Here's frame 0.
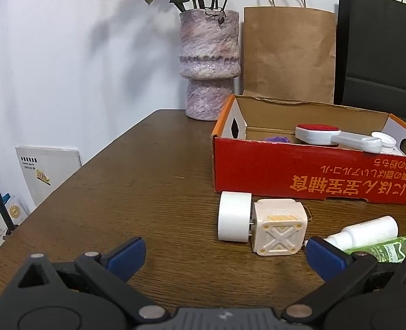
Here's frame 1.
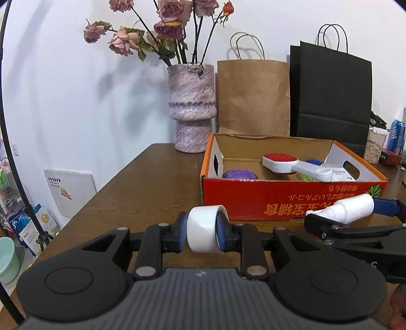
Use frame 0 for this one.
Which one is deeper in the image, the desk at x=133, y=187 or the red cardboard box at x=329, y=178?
the desk
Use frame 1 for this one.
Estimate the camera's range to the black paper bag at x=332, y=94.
392 millimeters
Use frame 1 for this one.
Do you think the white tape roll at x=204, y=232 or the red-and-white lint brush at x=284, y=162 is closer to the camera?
the white tape roll
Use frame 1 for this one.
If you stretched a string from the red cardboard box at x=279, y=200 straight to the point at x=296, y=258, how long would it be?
193 millimeters
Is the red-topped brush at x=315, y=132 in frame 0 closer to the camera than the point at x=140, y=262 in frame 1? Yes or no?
no
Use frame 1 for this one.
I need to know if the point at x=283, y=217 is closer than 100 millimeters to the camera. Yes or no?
no
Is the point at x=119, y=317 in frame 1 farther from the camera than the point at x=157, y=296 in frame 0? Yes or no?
no
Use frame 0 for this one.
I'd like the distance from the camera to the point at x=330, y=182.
258 millimeters
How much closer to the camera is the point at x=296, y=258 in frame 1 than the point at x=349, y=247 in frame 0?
118 millimeters
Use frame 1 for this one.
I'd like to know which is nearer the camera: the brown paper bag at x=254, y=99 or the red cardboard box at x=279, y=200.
the red cardboard box
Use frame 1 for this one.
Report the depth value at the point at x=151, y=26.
472 millimeters
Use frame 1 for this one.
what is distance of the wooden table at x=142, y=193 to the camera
343 millimeters
